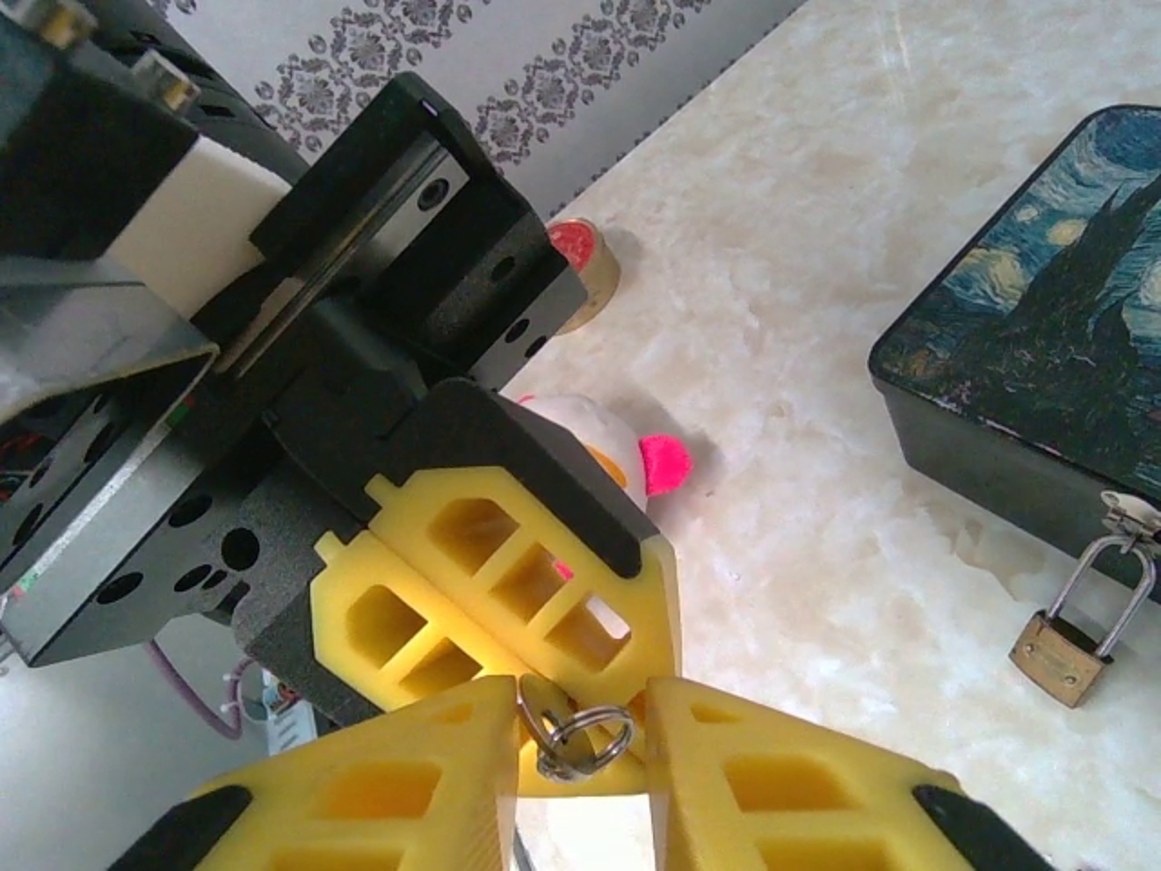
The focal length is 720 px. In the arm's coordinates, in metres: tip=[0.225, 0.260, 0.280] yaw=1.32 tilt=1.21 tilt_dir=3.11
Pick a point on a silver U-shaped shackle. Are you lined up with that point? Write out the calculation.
Silver U-shaped shackle: pixel (1127, 543)
Spot straight below the gripper: (621, 735)
Gap right in the picture ≈ 0.111 m
Gap up in the picture ≈ 0.105 m
Picture right, in the arm's axes = (cos(yaw), sin(yaw)) = (cos(1.32), sin(1.32)) = (0.248, 0.969)
Picture up, in the arm's axes = (-sin(yaw), cos(yaw)) = (-0.969, 0.248)
Move = gap right × picture right + gap up × picture up = 0.111 × (0.248, 0.969) + 0.105 × (-0.969, 0.248) = (-0.074, 0.134) m
New position = tip + move = (0.225, 0.260) + (-0.074, 0.134) = (0.151, 0.394) m
Length of the move = √((-0.074)² + 0.134²) = 0.153 m
Lined up (within 0.02 m)? 0.153 ≥ 0.02, so no
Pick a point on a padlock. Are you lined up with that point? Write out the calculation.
Padlock: pixel (1062, 661)
Spot straight below the gripper: (621, 735)
Gap right in the picture ≈ 0.079 m
Gap up in the picture ≈ 0.081 m
Picture right, in the arm's axes = (cos(yaw), sin(yaw)) = (cos(1.32), sin(1.32)) = (0.248, 0.969)
Picture up, in the arm's axes = (-sin(yaw), cos(yaw)) = (-0.969, 0.248)
Move = gap right × picture right + gap up × picture up = 0.079 × (0.248, 0.969) + 0.081 × (-0.969, 0.248) = (-0.059, 0.097) m
New position = tip + move = (0.225, 0.260) + (-0.059, 0.097) = (0.166, 0.357) m
Length of the move = √((-0.059)² + 0.097²) = 0.114 m
Lined up (within 0.02 m)? 0.114 ≥ 0.02, so no
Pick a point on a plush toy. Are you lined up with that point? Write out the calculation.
Plush toy: pixel (650, 467)
Spot straight below the gripper: (621, 735)
Gap right in the picture ≈ -0.080 m (measured parallel to the ground, though from here the point appears right of the landing spot)
Gap up in the picture ≈ 0.227 m
Picture right, in the arm's axes = (cos(yaw), sin(yaw)) = (cos(1.32), sin(1.32)) = (0.248, 0.969)
Picture up, in the arm's axes = (-sin(yaw), cos(yaw)) = (-0.969, 0.248)
Move = gap right × picture right + gap up × picture up = -0.080 × (0.248, 0.969) + 0.227 × (-0.969, 0.248) = (-0.240, -0.021) m
New position = tip + move = (0.225, 0.260) + (-0.240, -0.021) = (-0.015, 0.239) m
Length of the move = √((-0.240)² + (-0.021)²) = 0.241 m
Lined up (within 0.02 m)? 0.241 ≥ 0.02, so no
